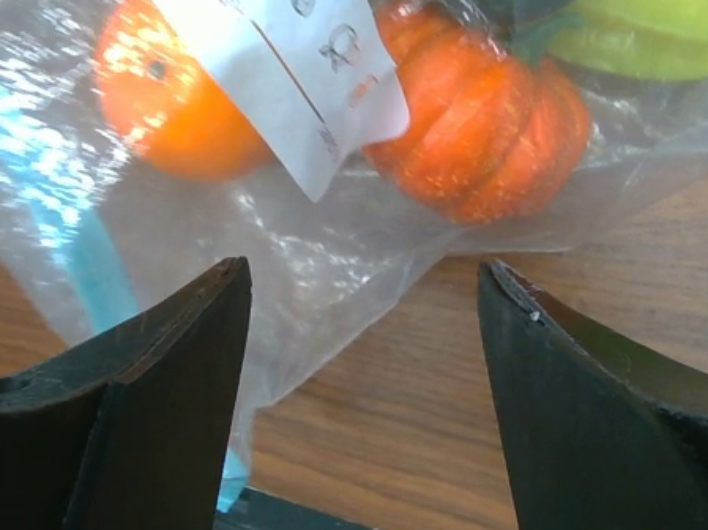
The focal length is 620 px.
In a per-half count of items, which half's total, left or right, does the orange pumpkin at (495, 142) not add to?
Left

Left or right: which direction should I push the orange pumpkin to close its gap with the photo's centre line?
Left

